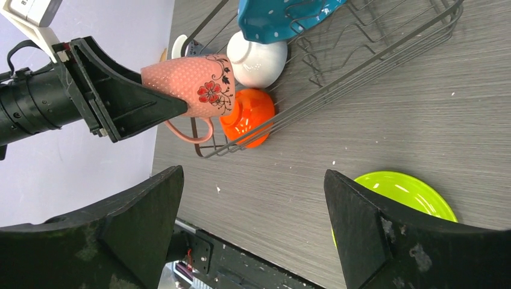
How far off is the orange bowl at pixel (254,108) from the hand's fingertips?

About 30.4 cm

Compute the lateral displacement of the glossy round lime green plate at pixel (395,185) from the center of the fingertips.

17.8 cm right

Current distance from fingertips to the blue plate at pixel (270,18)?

About 30.4 cm

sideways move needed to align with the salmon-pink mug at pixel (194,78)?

6.9 cm left

